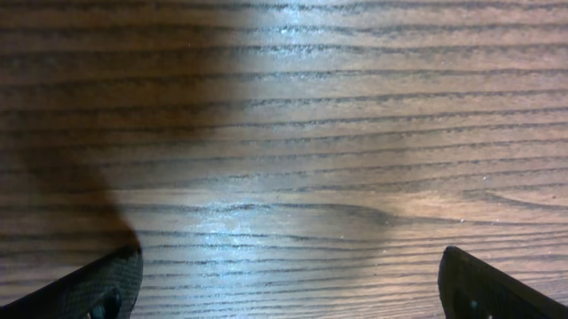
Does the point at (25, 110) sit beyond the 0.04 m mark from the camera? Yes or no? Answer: yes
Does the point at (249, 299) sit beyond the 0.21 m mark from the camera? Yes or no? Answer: no
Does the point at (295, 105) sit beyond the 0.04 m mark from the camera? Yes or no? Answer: yes
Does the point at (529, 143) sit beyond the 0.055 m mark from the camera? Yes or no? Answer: yes
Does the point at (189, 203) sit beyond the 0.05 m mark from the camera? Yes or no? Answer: yes
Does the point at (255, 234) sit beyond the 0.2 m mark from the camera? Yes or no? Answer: no
